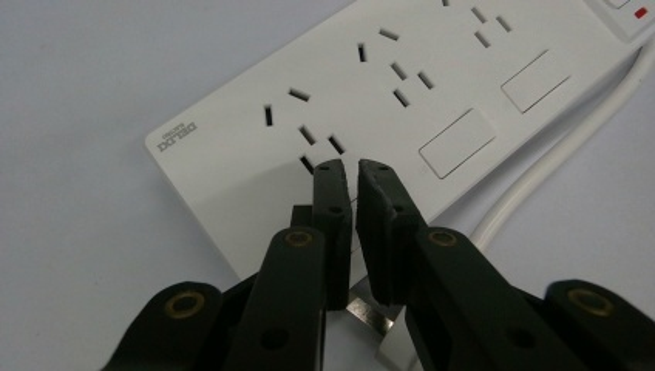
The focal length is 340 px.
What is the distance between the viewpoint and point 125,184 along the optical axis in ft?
0.456

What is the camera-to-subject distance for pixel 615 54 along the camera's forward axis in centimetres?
13.9

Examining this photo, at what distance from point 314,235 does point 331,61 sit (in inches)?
3.24

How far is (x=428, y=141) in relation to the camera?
0.126m

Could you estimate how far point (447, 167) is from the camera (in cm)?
12.5

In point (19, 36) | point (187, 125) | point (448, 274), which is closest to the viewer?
point (448, 274)

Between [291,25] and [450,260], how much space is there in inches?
5.32

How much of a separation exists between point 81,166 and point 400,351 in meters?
0.144

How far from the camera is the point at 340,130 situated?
0.408 feet

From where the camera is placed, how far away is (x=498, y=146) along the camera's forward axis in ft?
0.422

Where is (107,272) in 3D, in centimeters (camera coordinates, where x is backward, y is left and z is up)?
(-13.2, 8.8, -3.5)

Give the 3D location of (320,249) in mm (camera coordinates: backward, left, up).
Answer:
(-68, 1, -13)

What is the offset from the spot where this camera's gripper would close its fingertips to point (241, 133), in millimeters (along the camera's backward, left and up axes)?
(-10, 41, 21)

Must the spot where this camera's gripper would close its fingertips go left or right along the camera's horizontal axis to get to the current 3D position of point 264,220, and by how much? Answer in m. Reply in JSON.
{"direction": "left", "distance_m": 0.032}

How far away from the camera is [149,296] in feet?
0.435

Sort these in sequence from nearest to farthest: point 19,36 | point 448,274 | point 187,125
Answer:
point 448,274, point 187,125, point 19,36

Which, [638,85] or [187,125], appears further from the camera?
[638,85]

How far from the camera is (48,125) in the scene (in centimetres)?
14.1

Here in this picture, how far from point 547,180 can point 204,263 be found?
15.6 cm

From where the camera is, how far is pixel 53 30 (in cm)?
14.8

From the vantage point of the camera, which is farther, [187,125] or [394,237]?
[187,125]

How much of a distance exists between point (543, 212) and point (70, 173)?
0.205 meters

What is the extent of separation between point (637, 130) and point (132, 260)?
0.778ft

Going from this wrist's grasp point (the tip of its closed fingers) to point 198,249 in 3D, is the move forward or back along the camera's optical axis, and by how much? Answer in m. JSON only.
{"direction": "forward", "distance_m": 0.025}

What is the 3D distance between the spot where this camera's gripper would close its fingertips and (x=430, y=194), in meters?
0.030

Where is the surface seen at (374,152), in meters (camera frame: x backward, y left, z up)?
(-0.124, -0.017, 0.012)
